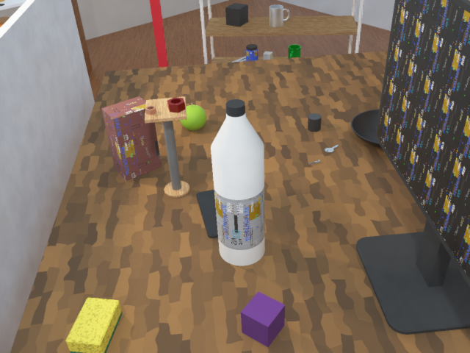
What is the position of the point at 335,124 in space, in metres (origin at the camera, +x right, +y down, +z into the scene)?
(0.271, -0.140, 1.312)

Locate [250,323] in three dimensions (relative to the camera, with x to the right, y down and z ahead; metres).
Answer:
(0.024, 0.228, 0.751)

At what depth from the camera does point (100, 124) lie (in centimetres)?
136.8

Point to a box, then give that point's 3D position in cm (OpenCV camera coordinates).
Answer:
(131, 138), at (-23.2, -8.5, 109.3)

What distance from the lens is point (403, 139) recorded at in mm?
855

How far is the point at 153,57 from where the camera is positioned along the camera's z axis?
3.582m

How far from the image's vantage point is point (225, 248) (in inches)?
35.10

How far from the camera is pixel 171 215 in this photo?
3.377 feet

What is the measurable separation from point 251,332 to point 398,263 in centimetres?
30.4

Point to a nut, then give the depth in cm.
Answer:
[176,104], 95.0 cm

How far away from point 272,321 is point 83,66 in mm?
1217

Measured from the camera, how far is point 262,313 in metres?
0.748

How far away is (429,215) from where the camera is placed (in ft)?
2.542

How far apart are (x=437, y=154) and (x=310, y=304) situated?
319mm

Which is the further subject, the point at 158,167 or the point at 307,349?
the point at 158,167

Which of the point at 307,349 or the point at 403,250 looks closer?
the point at 307,349

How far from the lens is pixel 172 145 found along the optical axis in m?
1.021

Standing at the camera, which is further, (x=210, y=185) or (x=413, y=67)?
(x=210, y=185)

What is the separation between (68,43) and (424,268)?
3.920 ft
